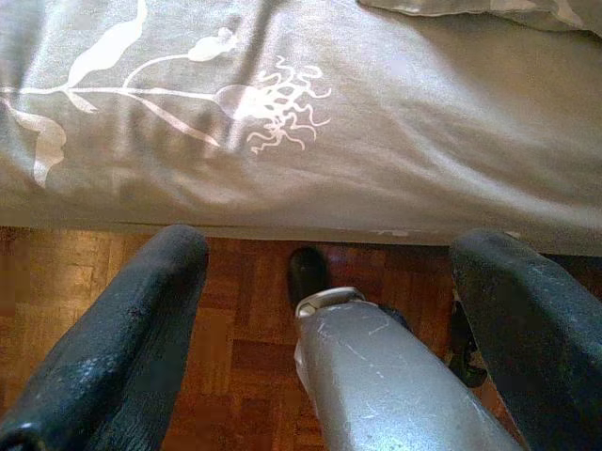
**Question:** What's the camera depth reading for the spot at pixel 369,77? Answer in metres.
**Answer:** 0.219 metres

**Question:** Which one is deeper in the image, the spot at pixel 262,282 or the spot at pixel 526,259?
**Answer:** The spot at pixel 262,282

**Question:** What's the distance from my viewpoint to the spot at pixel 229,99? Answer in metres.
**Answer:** 0.225 metres

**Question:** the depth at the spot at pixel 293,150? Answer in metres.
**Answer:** 0.230 metres

